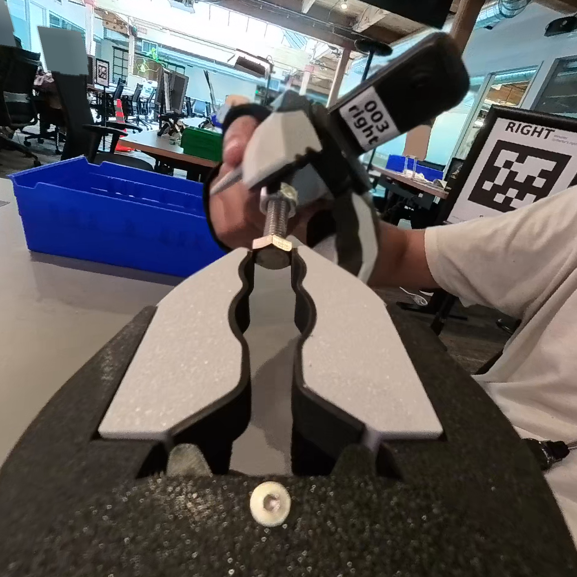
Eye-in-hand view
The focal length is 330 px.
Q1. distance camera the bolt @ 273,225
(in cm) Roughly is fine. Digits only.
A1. 14

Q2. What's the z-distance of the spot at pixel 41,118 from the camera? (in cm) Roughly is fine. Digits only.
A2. 374

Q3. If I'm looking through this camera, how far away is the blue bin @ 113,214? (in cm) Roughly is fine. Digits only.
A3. 42

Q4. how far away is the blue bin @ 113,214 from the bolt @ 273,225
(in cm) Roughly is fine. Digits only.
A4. 37

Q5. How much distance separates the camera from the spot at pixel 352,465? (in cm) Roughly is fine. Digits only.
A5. 6

